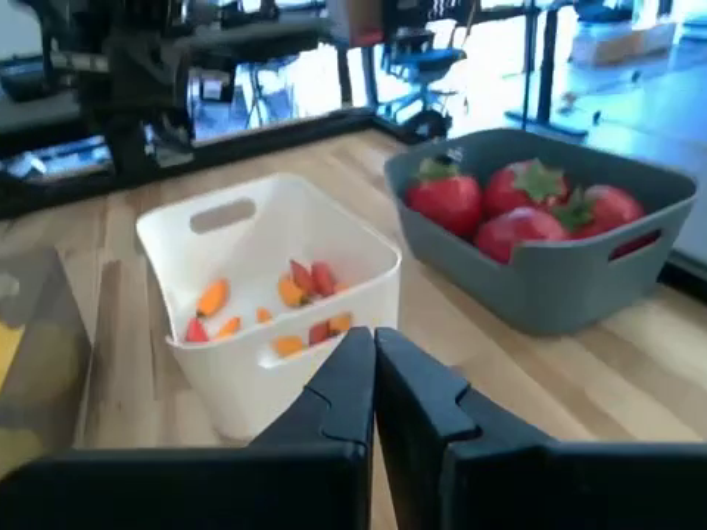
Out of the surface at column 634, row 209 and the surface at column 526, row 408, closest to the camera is the surface at column 526, row 408.
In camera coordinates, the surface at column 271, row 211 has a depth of 41.3 centimetres.
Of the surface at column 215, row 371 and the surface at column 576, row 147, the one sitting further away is the surface at column 576, row 147.
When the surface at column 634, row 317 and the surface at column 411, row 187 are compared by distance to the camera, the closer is the surface at column 634, row 317.
